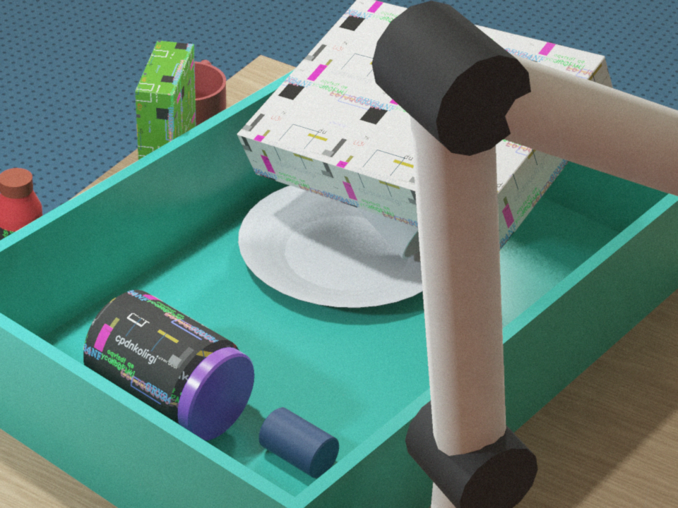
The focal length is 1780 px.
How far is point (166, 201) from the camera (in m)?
1.657
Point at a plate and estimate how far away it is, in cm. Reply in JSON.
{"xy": [324, 252], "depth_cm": 170.3}
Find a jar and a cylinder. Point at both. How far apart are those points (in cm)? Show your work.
Jar: at (170, 363), depth ~ 145.1 cm
Cylinder: at (299, 442), depth ~ 144.8 cm
Gap across the image ~ 12.3 cm
Depth gap = 145.1 - 144.8 = 0.3 cm
Total distance = sqrt(gap across the image**2 + depth gap**2) = sqrt(12.3**2 + 0.3**2) = 12.3 cm
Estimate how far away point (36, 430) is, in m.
1.463
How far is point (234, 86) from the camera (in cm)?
195.0
